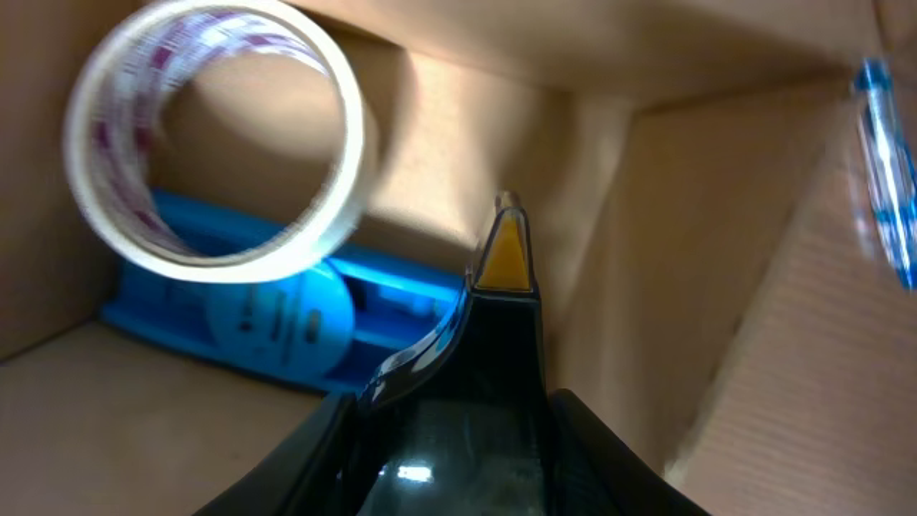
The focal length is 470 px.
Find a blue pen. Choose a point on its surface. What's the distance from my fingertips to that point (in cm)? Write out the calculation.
Where the fingertips would meet: pixel (453, 426), depth ≈ 9.5 cm
Blue pen: pixel (890, 165), depth ≈ 16.1 cm
Ahead = object depth - fingertip depth = 16.1 - 9.5 = 6.6 cm
Right of the fingertips ≈ 15.3 cm
Down from the fingertips ≈ -6.6 cm
Straight-line distance = √(ahead² + right² + down²) = √(6.6² + 15.3² + (-6.6)²) = 17.9 cm
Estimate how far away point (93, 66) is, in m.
0.14
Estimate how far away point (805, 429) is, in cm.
19.6
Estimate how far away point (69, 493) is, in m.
0.12
